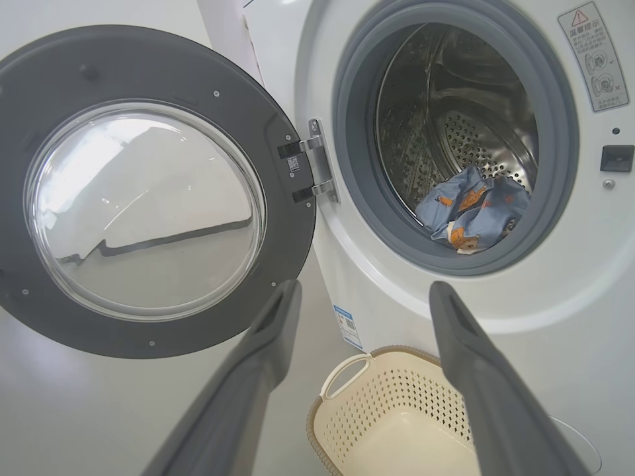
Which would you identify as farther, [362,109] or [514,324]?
[362,109]

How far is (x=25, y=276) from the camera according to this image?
0.45m

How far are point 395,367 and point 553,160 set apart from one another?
43.2 centimetres

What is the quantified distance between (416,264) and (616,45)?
33.5 cm

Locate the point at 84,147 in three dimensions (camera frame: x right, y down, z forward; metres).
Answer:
(-0.282, -0.110, 0.429)

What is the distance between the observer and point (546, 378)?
354 mm

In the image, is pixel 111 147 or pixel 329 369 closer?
pixel 111 147

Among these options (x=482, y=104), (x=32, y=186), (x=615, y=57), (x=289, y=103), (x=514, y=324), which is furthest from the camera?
(x=482, y=104)

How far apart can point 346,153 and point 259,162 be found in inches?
5.20

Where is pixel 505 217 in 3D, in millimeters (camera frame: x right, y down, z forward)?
(242, -27, 399)

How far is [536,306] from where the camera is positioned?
0.34 metres

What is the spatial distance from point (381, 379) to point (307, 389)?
0.21 meters

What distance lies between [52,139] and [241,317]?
0.34 metres

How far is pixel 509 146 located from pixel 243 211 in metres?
0.54

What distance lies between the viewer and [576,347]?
0.31m

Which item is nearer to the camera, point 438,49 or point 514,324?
point 514,324

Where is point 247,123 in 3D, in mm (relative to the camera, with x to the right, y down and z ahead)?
(-101, -164, 494)

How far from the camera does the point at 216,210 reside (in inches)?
19.26

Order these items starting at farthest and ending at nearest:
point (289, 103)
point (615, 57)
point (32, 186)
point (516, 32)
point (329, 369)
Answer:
1. point (329, 369)
2. point (289, 103)
3. point (32, 186)
4. point (516, 32)
5. point (615, 57)

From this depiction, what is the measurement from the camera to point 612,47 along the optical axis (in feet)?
0.72

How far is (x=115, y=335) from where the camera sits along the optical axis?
498mm

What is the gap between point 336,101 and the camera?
0.48 metres

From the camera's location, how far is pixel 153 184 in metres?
0.45
